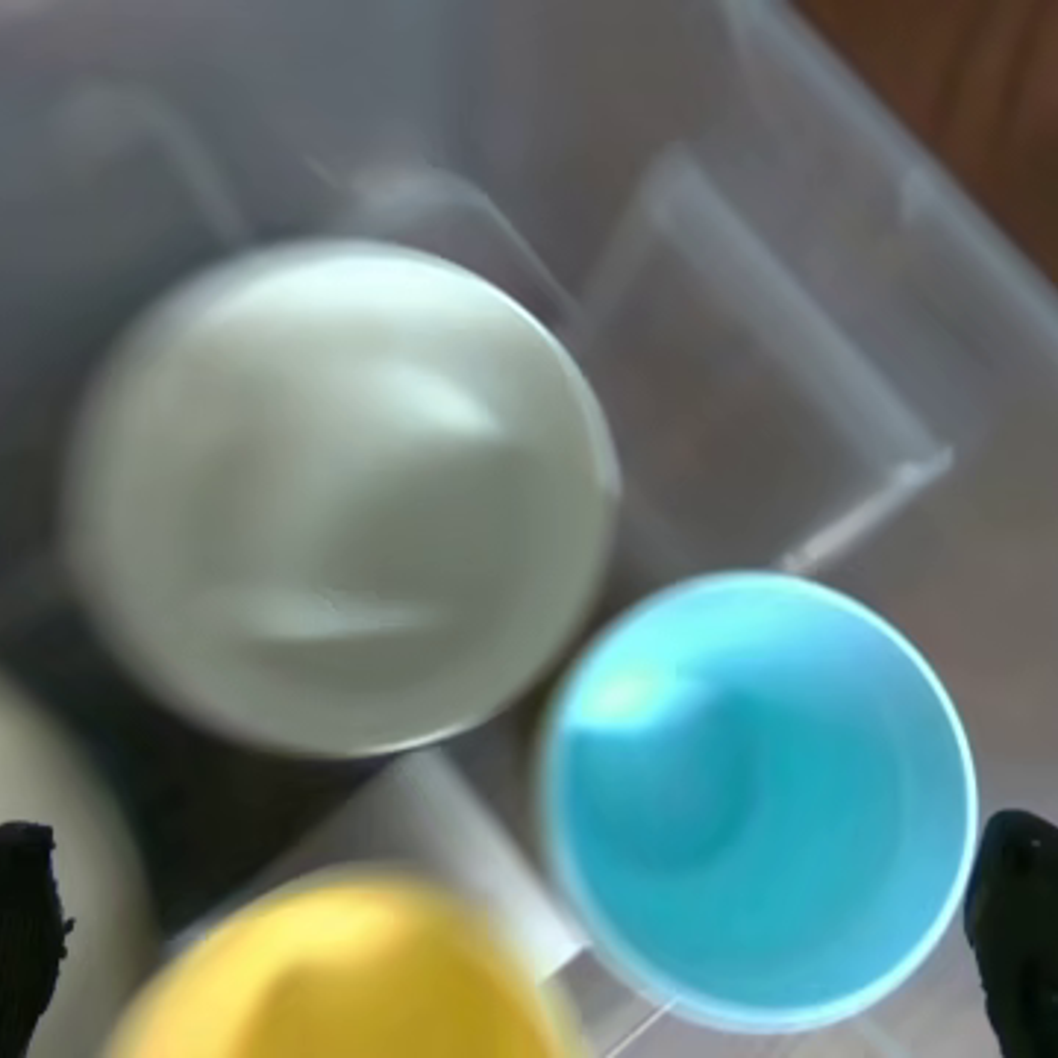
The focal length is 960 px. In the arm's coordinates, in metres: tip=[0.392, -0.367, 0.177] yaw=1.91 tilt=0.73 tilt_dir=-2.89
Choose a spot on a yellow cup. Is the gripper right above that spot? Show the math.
Yellow cup: at (342, 985)
Going straight down, the gripper lands at: (442, 821)
Offset right in the image ≈ -0.018 m
Offset up in the image ≈ -0.021 m
Image right, in the arm's axes = (cos(yaw), sin(yaw)) = (cos(1.91), sin(1.91)) = (-0.333, 0.943)
Image up, in the arm's axes = (-sin(yaw), cos(yaw)) = (-0.943, -0.333)
Move = offset right · image right + offset up · image up = -0.018 · (-0.333, 0.943) + (-0.021) · (-0.943, -0.333) = (0.026, -0.010) m
New position = tip + move = (0.392, -0.367) + (0.026, -0.010) = (0.418, -0.377) m
Distance to move = √(0.026² + (-0.010)²) = 0.028 m
Lined up (within 0.02 m)? 0.028 ≥ 0.02, so no
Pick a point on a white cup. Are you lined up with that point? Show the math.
White cup: at (342, 483)
Going straight down, the gripper lands at: (442, 821)
Offset right in the image ≈ -0.028 m
Offset up in the image ≈ 0.081 m
Image right, in the arm's axes = (cos(yaw), sin(yaw)) = (cos(1.91), sin(1.91)) = (-0.333, 0.943)
Image up, in the arm's axes = (-sin(yaw), cos(yaw)) = (-0.943, -0.333)
Move = offset right · image right + offset up · image up = -0.028 · (-0.333, 0.943) + 0.081 · (-0.943, -0.333) = (-0.067, -0.053) m
New position = tip + move = (0.392, -0.367) + (-0.067, -0.053) = (0.325, -0.420) m
Distance to move = √((-0.067)² + (-0.053)²) = 0.085 m
Lined up (within 0.02 m)? 0.085 ≥ 0.02, so no
